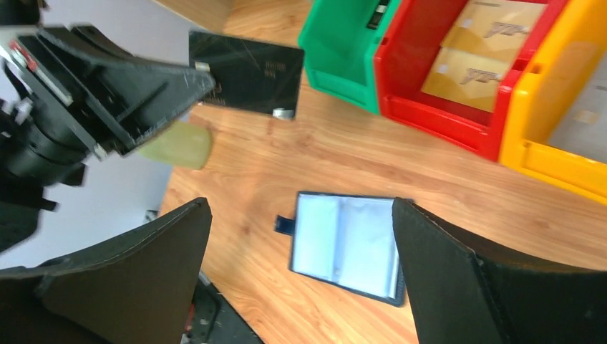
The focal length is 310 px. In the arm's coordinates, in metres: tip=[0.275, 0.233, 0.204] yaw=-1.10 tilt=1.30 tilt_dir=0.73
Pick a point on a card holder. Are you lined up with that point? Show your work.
Card holder: at (347, 244)
Spot straight below the gripper: (438, 237)
Error right in the image ≈ -0.096 m
Error up in the image ≈ -0.001 m
Image right, in the arm's axes = (cos(yaw), sin(yaw)) = (cos(-1.10), sin(-1.10)) = (0.454, -0.891)
Image up, in the arm's axes = (-sin(yaw), cos(yaw)) = (0.891, 0.454)
Move = error right * image right + error up * image up = -0.096 * (0.454, -0.891) + (-0.001) * (0.891, 0.454) = (-0.044, 0.085) m
Target = tip + move = (0.275, 0.233) + (-0.044, 0.085) = (0.231, 0.318) m
Length of the move = sqrt((-0.044)^2 + 0.085^2) = 0.096 m
Lined up (within 0.02 m)? 0.096 >= 0.02, so no
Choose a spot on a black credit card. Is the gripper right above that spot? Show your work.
Black credit card: at (248, 72)
Spot straight below the gripper: (438, 237)
Error right in the image ≈ -0.053 m
Error up in the image ≈ 0.109 m
Image right, in the arm's axes = (cos(yaw), sin(yaw)) = (cos(-1.10), sin(-1.10)) = (0.454, -0.891)
Image up, in the arm's axes = (-sin(yaw), cos(yaw)) = (0.891, 0.454)
Move = error right * image right + error up * image up = -0.053 * (0.454, -0.891) + 0.109 * (0.891, 0.454) = (0.073, 0.097) m
Target = tip + move = (0.275, 0.233) + (0.073, 0.097) = (0.348, 0.330) m
Length of the move = sqrt(0.073^2 + 0.097^2) = 0.121 m
Lined up (within 0.02 m)? 0.121 >= 0.02, so no
